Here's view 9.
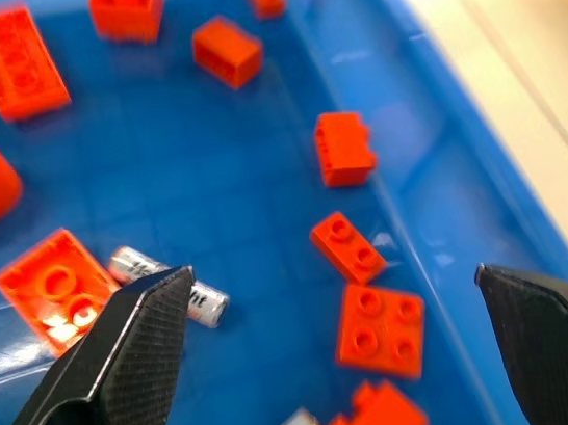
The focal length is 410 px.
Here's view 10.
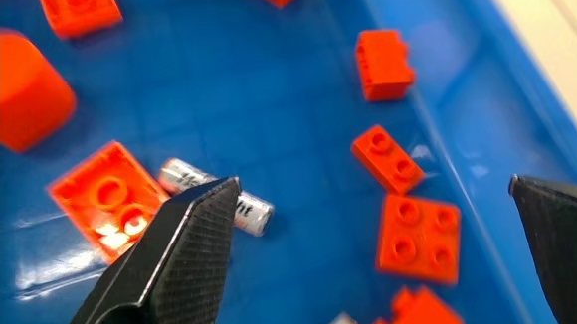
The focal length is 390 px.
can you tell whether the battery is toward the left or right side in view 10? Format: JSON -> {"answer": "left"}
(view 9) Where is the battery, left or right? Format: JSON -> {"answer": "left"}
